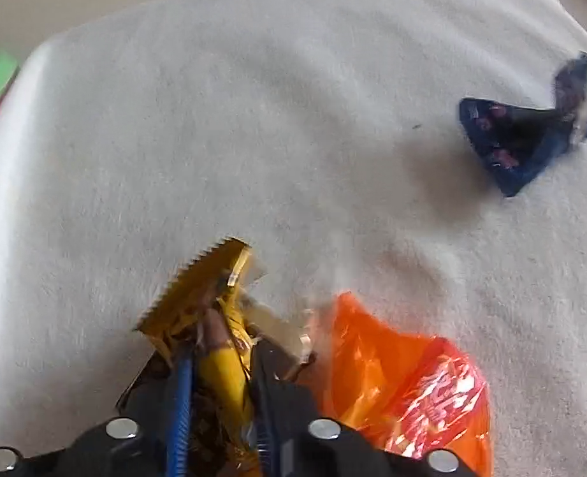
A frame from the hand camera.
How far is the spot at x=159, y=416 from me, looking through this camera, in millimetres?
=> around 78 mm
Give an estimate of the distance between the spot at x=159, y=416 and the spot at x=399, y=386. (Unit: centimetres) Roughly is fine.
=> around 8 cm
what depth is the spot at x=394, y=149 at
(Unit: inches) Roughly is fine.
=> around 8 in
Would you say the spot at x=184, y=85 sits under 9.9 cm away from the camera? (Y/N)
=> N
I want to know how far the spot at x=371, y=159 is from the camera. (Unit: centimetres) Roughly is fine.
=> around 20 cm
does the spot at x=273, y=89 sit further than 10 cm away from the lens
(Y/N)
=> Y
